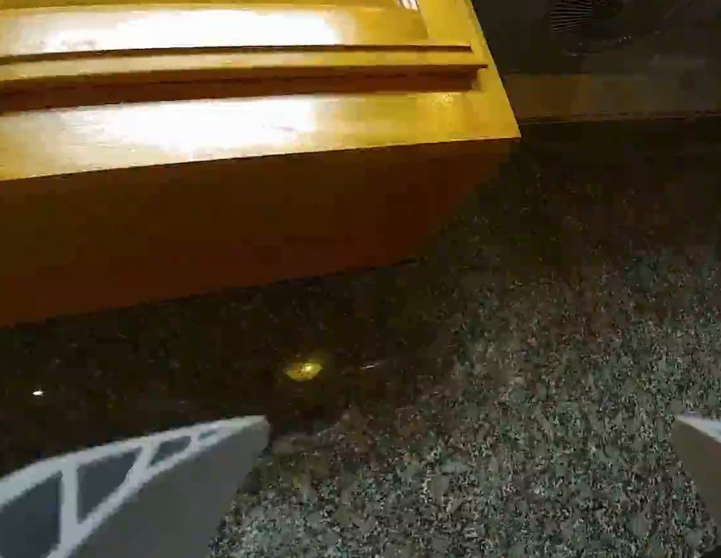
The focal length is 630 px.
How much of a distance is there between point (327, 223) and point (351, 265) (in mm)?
134

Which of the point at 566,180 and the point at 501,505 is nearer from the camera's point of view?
the point at 501,505

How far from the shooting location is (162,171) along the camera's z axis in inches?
16.76

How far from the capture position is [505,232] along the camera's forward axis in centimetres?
79.2

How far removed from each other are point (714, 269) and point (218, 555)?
76.8 cm

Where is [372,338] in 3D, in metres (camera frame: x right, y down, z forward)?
(0.011, 0.068, 0.704)

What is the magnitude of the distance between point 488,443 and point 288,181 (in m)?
0.390

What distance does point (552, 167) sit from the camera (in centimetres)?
84.7

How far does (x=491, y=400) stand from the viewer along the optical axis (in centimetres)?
71.4

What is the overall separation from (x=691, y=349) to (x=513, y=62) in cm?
46.6

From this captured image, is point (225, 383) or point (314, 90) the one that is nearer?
point (314, 90)

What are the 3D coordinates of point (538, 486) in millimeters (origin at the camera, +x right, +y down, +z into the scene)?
(199, 240, 692)

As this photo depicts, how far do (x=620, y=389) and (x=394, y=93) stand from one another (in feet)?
1.655

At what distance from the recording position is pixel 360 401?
2.222 feet

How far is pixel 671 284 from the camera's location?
83.7 cm

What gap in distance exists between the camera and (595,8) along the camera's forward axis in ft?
2.268

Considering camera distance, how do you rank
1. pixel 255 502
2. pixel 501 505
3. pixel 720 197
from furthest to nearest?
1. pixel 720 197
2. pixel 501 505
3. pixel 255 502

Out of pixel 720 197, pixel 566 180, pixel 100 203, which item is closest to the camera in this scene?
pixel 100 203

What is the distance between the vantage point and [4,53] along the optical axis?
1.277 ft

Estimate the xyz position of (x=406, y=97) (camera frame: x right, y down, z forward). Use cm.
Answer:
(3.4, -14.2, 48.3)

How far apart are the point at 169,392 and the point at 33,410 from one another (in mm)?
126

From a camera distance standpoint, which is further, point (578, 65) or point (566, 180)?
point (566, 180)

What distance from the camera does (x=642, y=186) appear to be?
881 millimetres
